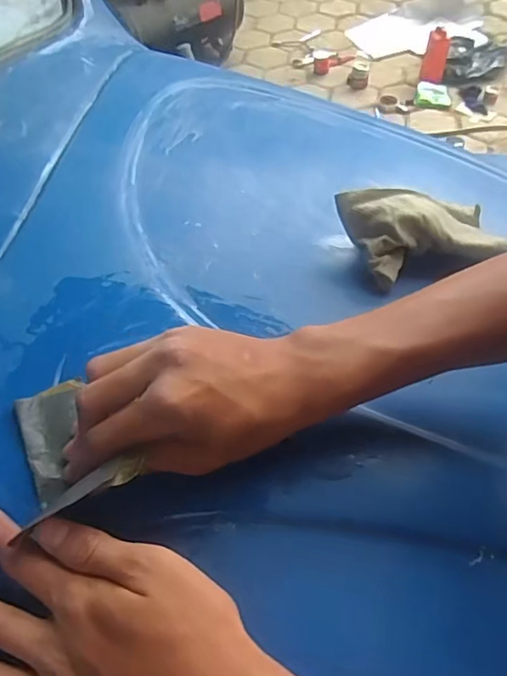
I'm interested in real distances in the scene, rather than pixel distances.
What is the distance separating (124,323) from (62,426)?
3.41 inches

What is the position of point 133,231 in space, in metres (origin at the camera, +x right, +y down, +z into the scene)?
(-0.097, -0.086, 0.434)

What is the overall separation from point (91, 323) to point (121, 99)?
1.043 ft

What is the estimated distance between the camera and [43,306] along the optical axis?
367 millimetres

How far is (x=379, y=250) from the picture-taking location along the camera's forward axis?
1.370 feet

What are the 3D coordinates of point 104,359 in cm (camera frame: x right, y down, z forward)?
(-8.1, 1.2, 28.8)

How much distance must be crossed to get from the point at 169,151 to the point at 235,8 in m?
2.13

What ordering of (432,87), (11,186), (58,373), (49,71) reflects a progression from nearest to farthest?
(58,373) < (11,186) < (49,71) < (432,87)

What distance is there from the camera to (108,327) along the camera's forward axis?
36.3 cm

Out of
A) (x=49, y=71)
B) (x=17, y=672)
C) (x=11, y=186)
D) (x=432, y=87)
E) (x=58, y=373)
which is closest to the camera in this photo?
(x=17, y=672)

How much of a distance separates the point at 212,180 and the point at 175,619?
379 millimetres

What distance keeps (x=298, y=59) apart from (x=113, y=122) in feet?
7.05

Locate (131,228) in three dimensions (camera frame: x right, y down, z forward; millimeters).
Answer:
(-100, -89, 436)

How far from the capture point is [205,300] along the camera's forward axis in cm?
39.5

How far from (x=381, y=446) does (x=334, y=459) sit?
0.03 metres

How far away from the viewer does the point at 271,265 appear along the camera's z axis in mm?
431

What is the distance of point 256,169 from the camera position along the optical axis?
1.685 feet

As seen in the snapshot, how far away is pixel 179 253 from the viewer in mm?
427

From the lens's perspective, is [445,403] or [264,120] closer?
[445,403]

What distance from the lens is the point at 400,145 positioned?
608 millimetres

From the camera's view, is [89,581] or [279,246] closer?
[89,581]

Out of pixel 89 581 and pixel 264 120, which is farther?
pixel 264 120

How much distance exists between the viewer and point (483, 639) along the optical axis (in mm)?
291
